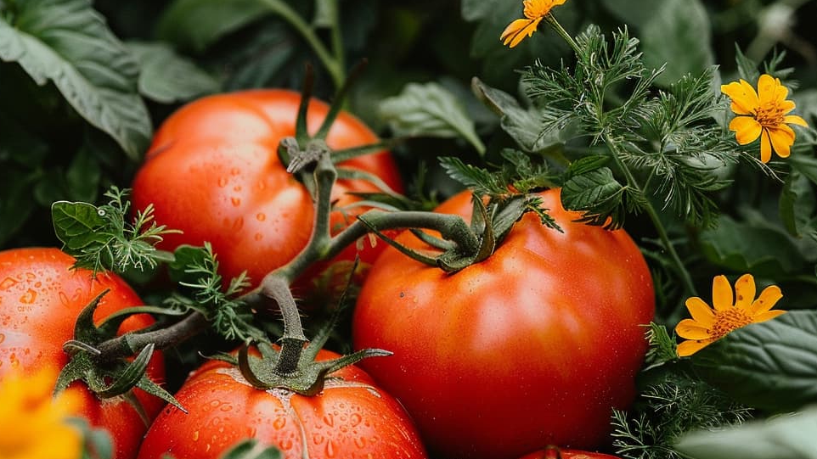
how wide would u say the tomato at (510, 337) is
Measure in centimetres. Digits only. 8.2
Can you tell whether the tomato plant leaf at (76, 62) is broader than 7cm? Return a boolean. false
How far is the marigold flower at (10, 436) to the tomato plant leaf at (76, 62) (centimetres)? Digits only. 21.1
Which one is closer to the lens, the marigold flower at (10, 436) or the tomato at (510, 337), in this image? marigold flower
